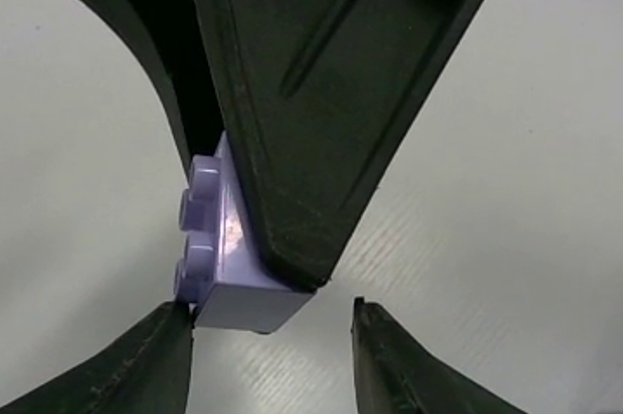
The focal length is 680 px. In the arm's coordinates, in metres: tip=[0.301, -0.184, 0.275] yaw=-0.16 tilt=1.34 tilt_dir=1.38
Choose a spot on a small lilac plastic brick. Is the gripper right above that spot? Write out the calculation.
Small lilac plastic brick: pixel (221, 276)
Going straight down, the gripper lands at: (269, 317)
Gap right in the picture ~ -0.012 m
Gap up in the picture ~ -0.003 m
Picture right, in the arm's axes = (cos(yaw), sin(yaw)) = (cos(-0.16), sin(-0.16)) = (0.987, -0.159)
Picture up, in the arm's axes = (-sin(yaw), cos(yaw)) = (0.159, 0.987)
Move = gap right * picture right + gap up * picture up = -0.012 * (0.987, -0.159) + (-0.003) * (0.159, 0.987) = (-0.012, -0.001) m
Target = tip + move = (0.301, -0.184) + (-0.012, -0.001) = (0.289, -0.185) m
Distance to move = sqrt((-0.012)**2 + (-0.001)**2) = 0.012 m
Lined up (within 0.02 m)? 0.012 < 0.02, so yes
